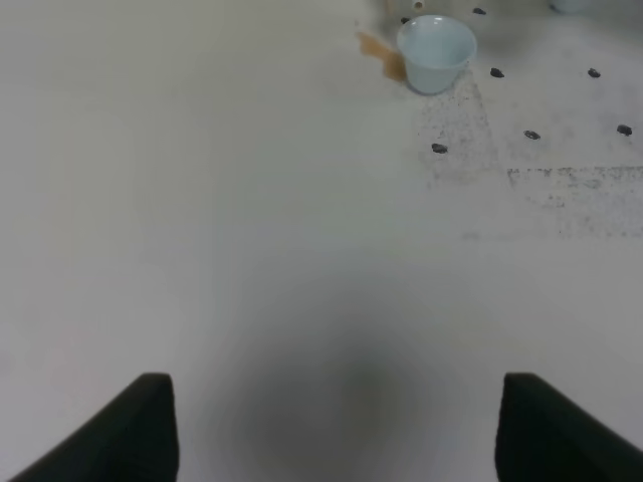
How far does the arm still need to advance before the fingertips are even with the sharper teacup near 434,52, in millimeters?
About 392 mm.
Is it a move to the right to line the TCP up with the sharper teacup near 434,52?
Yes.
